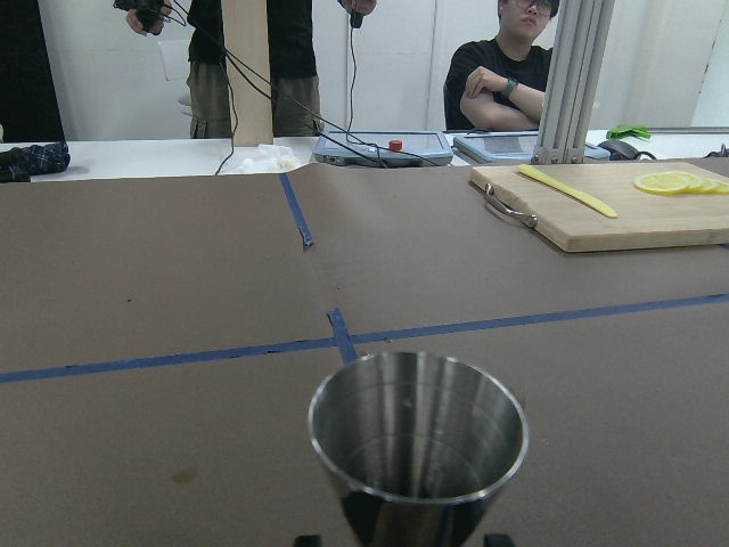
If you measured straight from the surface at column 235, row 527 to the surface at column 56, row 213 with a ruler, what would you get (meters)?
0.448 m
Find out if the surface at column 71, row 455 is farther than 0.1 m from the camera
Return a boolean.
True
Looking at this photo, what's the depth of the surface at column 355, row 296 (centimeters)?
40.7 cm
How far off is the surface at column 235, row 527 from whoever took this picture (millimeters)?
225 mm
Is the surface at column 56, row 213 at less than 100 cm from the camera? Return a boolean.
True
